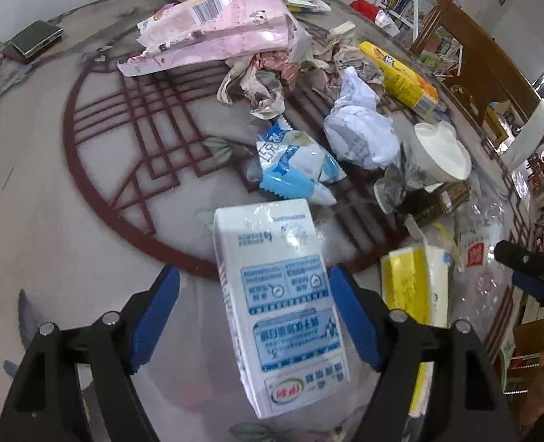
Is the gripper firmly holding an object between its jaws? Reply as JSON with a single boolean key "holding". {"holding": false}
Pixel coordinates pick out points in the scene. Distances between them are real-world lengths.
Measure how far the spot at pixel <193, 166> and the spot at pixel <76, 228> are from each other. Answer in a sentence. The distance from the spot at pixel <193, 166> to the spot at pixel <76, 228> is 9.9 centimetres.
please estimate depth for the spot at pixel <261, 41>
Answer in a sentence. Looking through the camera, the spot at pixel <261, 41> is about 14.0 centimetres away.
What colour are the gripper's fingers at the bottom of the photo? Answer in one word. Blue
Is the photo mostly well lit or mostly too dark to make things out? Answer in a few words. Mostly well lit
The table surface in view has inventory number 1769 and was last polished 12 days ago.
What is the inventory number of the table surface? The table surface's inventory number is 1769.
